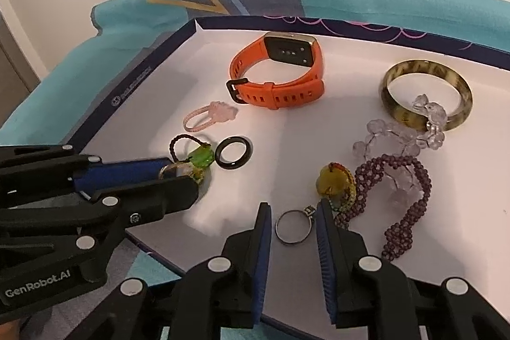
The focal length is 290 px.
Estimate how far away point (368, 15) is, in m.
0.236
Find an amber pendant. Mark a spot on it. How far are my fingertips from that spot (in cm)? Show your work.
Where the fingertips would meet: pixel (294, 218), depth ≈ 12.9 cm
Amber pendant: pixel (333, 183), depth ≈ 13.4 cm
Ahead = object depth − fingertip depth = 13.4 − 12.9 = 0.5 cm
Right of the fingertips ≈ 1.8 cm
Down from the fingertips ≈ -1.6 cm
Distance = √(ahead² + right² + down²) = √(0.5² + 1.8² + (-1.6)²) = 2.5 cm
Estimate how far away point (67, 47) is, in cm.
64.1
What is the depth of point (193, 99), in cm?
20.8
